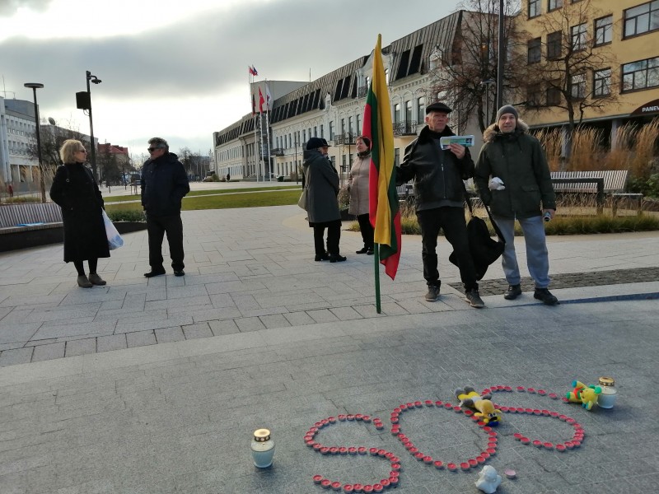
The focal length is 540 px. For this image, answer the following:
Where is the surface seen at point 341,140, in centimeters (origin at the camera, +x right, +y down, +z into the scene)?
(135, -1204, 6084)

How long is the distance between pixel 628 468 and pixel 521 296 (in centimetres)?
342

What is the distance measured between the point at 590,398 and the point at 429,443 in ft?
3.53

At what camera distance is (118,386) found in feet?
12.2

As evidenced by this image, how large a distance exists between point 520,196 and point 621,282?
188 centimetres

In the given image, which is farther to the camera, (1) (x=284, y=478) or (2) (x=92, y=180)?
(2) (x=92, y=180)

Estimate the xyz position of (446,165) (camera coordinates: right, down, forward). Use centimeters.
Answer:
(121, -84, 554)

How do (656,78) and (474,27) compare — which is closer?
(656,78)

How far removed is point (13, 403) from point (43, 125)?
226ft

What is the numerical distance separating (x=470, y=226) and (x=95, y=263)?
15.9 ft

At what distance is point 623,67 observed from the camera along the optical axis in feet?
103

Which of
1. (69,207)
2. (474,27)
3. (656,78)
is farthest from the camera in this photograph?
(474,27)

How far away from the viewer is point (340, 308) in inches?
222

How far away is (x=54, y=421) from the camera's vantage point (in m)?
3.22

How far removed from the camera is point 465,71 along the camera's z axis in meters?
34.9

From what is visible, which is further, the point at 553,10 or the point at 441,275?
the point at 553,10

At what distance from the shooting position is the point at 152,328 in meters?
5.04

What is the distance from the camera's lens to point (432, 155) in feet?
18.2

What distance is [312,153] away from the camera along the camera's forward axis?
27.7ft

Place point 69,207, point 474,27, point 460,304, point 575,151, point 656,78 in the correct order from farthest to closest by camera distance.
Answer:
1. point 474,27
2. point 656,78
3. point 575,151
4. point 69,207
5. point 460,304

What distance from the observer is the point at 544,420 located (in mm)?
3119

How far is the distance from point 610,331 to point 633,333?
0.60 ft

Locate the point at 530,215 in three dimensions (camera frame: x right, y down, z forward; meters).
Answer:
(2.12, -0.33, 5.67)
